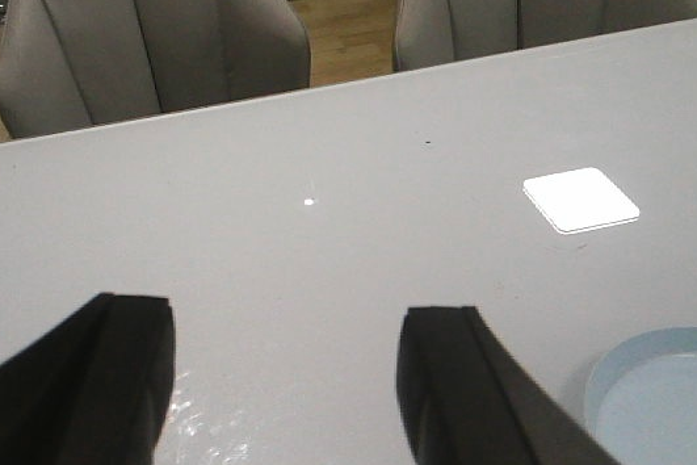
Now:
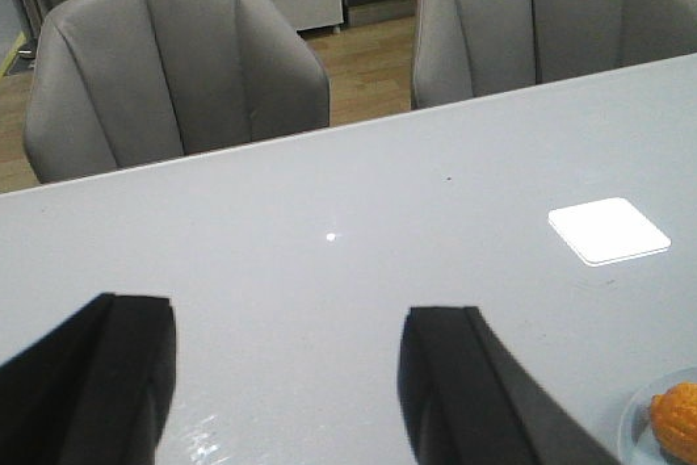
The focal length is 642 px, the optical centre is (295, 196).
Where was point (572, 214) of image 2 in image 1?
[547, 183]
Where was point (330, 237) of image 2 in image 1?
[308, 202]
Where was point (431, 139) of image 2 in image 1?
[411, 103]
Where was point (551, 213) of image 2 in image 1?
[527, 182]
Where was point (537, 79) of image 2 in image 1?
[519, 44]
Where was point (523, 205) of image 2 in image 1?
[500, 170]
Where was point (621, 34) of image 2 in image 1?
[604, 1]
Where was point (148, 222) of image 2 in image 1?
[123, 181]
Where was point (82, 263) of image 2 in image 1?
[54, 220]
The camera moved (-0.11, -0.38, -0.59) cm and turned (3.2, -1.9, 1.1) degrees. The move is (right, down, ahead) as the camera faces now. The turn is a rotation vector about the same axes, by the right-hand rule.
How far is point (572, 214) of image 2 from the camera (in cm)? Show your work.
Match in image 1: (547, 183)
Lens distortion: small
Corrected for the turn = (547, 183) rotated by (-3.2, 1.9, -1.1) degrees = (572, 214)
Disparity in x = 572 − 572 = 0 px, too small to triangulate
Depth ≈ 66.6 cm
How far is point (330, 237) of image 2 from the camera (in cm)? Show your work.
Match in image 1: (308, 202)
Lens distortion: small
Corrected for the turn = (308, 202) rotated by (-3.2, 1.9, -1.1) degrees = (330, 237)
Disparity in x = 330 − 330 = 0 px, too small to triangulate
Depth ≈ 68.8 cm
